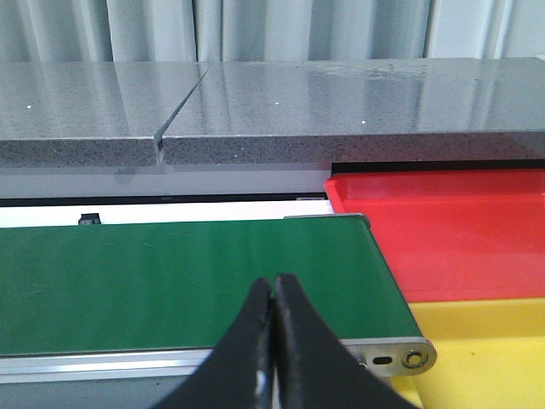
Query: Would the gripper still be short of the yellow tray at (489, 342) after advancing 40 centimetres in the direction it points?
Result: no
Query: My fingers vs the red tray at (458, 233): how far apart, left to right (cm)?
Result: 21.1 to the right
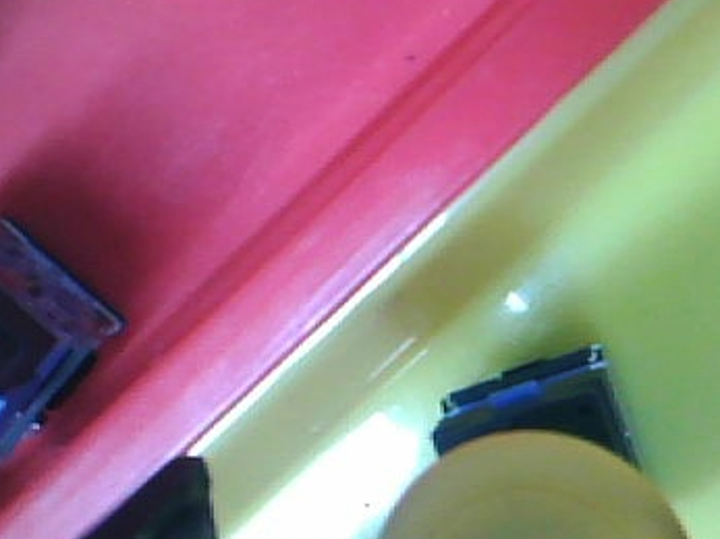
Query: Would the gripper still be short of the red plastic tray at (223, 83) after advancing 20 centimetres in the direction it points?
Result: no
Query: My fingers vs the red plastic tray at (223, 83): how far apart, left to right (cm)?
Result: 5.1 to the left
